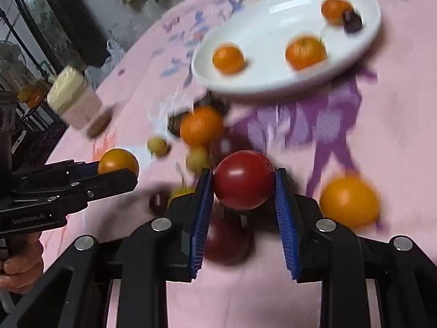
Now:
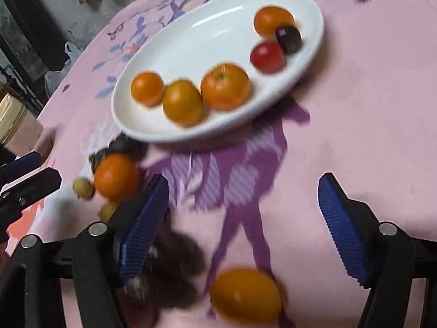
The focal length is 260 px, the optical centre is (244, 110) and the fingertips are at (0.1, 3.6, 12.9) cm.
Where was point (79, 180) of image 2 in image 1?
[153, 140]
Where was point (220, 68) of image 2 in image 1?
[301, 39]
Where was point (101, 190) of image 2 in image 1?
[188, 138]
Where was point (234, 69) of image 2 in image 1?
[313, 40]
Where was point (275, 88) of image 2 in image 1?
[348, 55]
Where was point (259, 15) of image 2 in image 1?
[325, 4]
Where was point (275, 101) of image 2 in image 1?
[349, 65]
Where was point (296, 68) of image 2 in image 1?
[364, 41]
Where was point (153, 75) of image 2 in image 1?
[233, 48]
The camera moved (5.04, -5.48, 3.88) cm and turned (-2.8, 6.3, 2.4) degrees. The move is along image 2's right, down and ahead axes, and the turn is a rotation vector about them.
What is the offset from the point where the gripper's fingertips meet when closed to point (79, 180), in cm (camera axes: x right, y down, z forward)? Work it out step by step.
Match in image 1: (153, 140)
Lens distortion: too large to triangulate
Depth by eye: about 23.7 cm
Right of the camera: about -18.2 cm
Down from the camera: about 7.7 cm
From the fingertips = (right, down, depth) - fingertips = (-18.2, 7.7, 23.7) - (0.1, 3.6, 12.9) = (-18.3, 4.1, 10.8) cm
Between the fingers? no
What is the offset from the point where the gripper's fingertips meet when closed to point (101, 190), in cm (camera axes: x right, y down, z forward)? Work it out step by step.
Match in image 1: (188, 138)
Lens distortion: too large to triangulate
Depth by eye: about 20.3 cm
Right of the camera: about -13.0 cm
Down from the camera: about 7.2 cm
From the fingertips = (right, down, depth) - fingertips = (-13.0, 7.2, 20.3) - (0.1, 3.6, 12.9) = (-13.1, 3.6, 7.4) cm
Between the fingers? no
